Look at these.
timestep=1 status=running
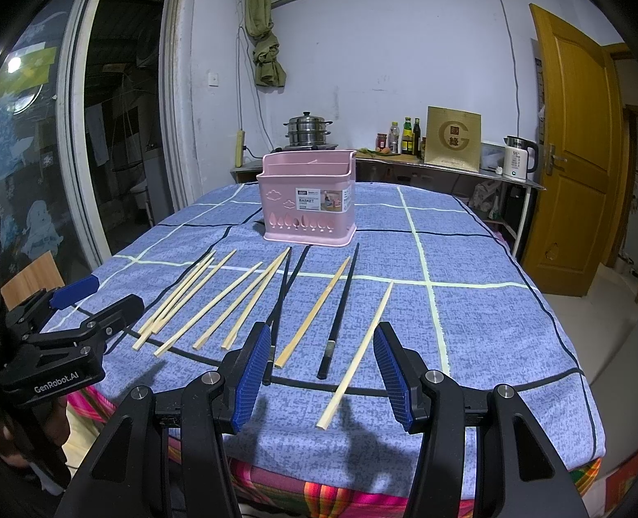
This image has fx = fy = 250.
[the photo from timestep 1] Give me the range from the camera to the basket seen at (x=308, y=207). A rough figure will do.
37cm.
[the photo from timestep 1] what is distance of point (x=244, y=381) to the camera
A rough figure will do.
7cm.
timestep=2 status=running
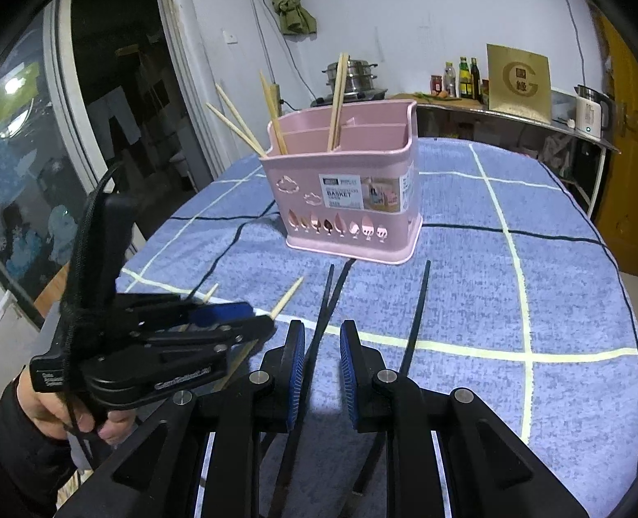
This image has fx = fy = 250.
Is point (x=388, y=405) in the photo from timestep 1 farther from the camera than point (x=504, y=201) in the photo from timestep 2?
No.
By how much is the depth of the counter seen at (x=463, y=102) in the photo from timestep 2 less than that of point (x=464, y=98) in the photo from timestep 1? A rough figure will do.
36cm.
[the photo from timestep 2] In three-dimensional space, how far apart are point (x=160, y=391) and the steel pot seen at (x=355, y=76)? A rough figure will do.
140cm.
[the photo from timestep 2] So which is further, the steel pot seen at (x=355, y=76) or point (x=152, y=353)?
The steel pot seen at (x=355, y=76).
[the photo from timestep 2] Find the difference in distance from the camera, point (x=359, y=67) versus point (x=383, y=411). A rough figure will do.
94cm.
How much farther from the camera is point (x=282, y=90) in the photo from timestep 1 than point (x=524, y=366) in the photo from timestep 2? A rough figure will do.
144cm.
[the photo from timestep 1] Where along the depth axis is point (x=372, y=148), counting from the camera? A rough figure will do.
159cm.
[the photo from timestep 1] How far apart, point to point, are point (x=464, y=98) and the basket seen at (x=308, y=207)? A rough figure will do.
161cm.
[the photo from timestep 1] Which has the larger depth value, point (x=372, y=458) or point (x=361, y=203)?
Point (x=361, y=203).
